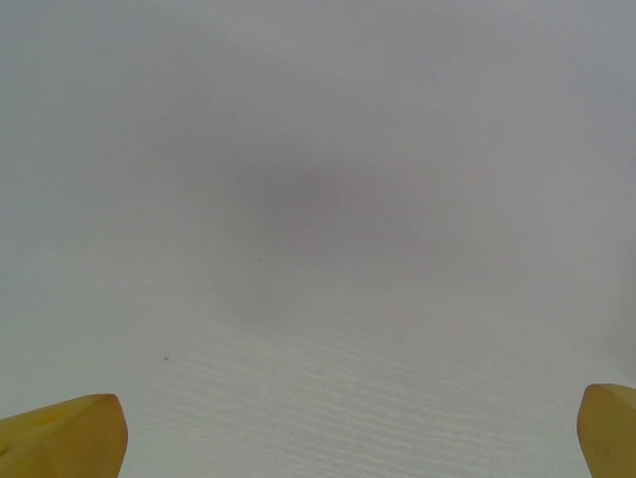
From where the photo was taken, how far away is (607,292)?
268 mm

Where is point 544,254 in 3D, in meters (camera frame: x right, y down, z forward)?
(0.136, 0.009, 0.268)

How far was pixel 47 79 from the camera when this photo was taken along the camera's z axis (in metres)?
0.250

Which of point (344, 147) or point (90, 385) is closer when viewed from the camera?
point (90, 385)

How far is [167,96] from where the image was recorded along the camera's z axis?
25.8 centimetres

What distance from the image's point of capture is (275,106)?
0.872ft

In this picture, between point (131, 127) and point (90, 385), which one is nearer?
point (90, 385)

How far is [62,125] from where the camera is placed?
0.245 metres

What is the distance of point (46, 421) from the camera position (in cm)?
8.1

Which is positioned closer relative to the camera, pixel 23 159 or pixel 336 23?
pixel 23 159

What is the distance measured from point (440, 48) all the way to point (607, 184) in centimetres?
13.9

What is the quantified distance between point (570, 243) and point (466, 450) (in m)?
0.138

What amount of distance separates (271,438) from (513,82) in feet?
0.857

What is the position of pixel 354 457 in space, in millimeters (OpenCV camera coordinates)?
(18, 109, 225)

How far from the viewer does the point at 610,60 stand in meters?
0.313

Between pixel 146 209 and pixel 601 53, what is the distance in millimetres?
319

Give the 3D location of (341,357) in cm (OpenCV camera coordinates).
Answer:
(1.3, 6.1, 23.6)

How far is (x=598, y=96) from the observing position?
0.995 feet

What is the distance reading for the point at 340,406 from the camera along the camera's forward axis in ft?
0.754

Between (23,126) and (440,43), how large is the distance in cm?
24.8

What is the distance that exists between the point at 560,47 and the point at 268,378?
0.952 ft
